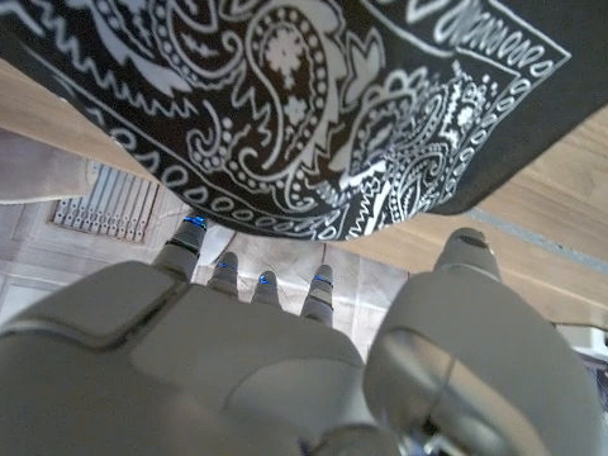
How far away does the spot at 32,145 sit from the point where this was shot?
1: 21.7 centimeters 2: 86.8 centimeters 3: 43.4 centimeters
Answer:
3
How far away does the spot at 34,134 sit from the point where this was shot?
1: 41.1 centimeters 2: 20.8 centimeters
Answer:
1
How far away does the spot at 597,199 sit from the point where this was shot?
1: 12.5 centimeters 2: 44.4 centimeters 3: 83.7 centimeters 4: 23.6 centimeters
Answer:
4
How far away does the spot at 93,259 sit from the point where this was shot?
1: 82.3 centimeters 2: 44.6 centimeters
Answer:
2
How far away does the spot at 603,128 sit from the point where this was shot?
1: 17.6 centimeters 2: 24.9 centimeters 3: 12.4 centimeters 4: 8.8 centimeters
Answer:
1
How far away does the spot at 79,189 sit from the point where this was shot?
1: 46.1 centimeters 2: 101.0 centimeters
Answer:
1
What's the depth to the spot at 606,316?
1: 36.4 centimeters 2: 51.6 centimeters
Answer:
2
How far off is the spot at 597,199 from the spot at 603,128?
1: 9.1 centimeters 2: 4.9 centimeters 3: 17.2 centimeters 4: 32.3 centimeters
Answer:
1
